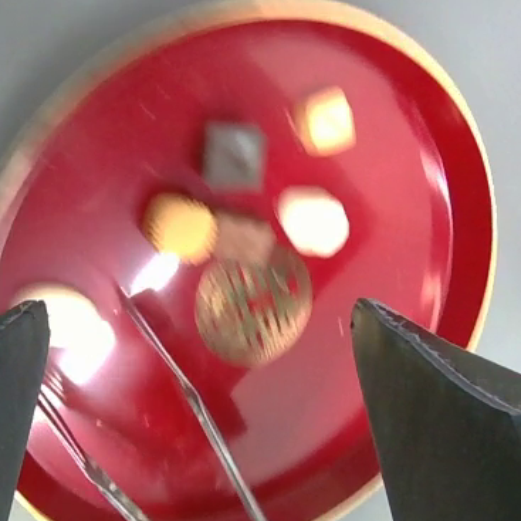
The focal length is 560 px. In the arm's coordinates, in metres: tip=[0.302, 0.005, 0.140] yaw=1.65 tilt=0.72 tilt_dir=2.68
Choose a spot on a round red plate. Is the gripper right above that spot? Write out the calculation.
Round red plate: pixel (117, 142)
Going straight down, the gripper lands at: (91, 221)
Offset right in the image ≈ 0.014 m
Offset up in the image ≈ 0.036 m
Image right, in the arm's axes = (cos(yaw), sin(yaw)) = (cos(1.65), sin(1.65)) = (-0.079, 0.997)
Image up, in the arm's axes = (-sin(yaw), cos(yaw)) = (-0.997, -0.079)
Move = offset right × image right + offset up × image up = 0.014 × (-0.079, 0.997) + 0.036 × (-0.997, -0.079) = (-0.037, 0.011) m
Goal = tip + move = (0.302, 0.005) + (-0.037, 0.011) = (0.265, 0.016) m
Length of the move = √((-0.037)² + 0.011²) = 0.039 m
Lined up (within 0.02 m)? 0.039 ≥ 0.02, so no
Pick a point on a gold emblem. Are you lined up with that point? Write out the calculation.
Gold emblem: pixel (251, 311)
Going straight down, the gripper lands at: (91, 221)
Offset right in the image ≈ 0.086 m
Offset up in the image ≈ -0.059 m
Image right, in the arm's axes = (cos(yaw), sin(yaw)) = (cos(1.65), sin(1.65)) = (-0.079, 0.997)
Image up, in the arm's axes = (-sin(yaw), cos(yaw)) = (-0.997, -0.079)
Move = offset right × image right + offset up × image up = 0.086 × (-0.079, 0.997) + (-0.059) × (-0.997, -0.079) = (0.052, 0.090) m
Goal = tip + move = (0.302, 0.005) + (0.052, 0.090) = (0.354, 0.095) m
Length of the move = √(0.052² + 0.090²) = 0.104 m
Lined up (within 0.02 m)? 0.104 ≥ 0.02, so no
